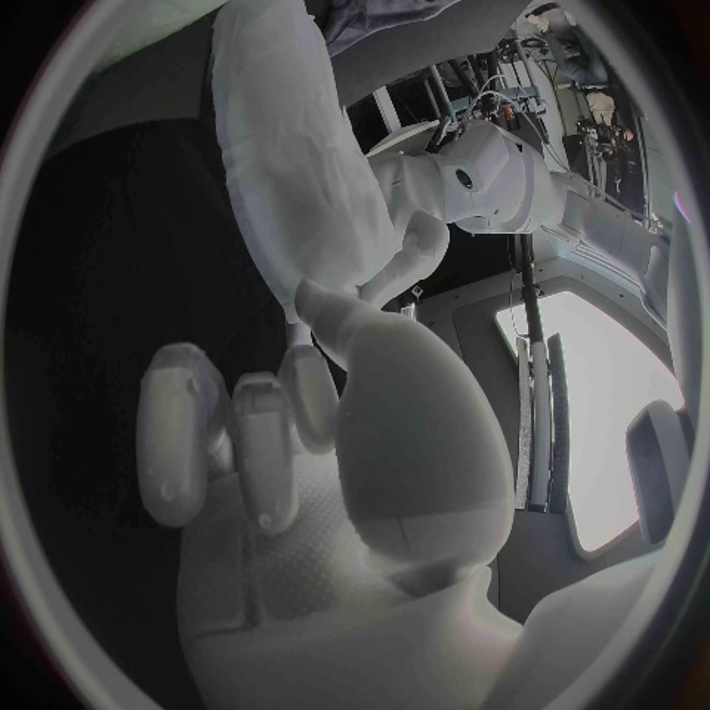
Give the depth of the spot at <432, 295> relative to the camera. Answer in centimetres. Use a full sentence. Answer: In this image, the depth of the spot at <432, 295> is roughly 256.5 centimetres.
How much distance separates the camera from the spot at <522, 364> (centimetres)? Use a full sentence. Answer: The spot at <522, 364> has a depth from the camera of 41.8 centimetres.
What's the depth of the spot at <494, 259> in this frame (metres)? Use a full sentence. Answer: From the lens, the spot at <494, 259> is about 2.146 metres away.
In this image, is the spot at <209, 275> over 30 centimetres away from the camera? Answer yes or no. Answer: Yes.
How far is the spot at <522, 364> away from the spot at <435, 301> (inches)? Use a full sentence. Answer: A string stretched from the spot at <522, 364> to the spot at <435, 301> would measure 87.6 inches.
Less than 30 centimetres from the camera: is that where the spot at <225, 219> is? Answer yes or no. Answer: No.
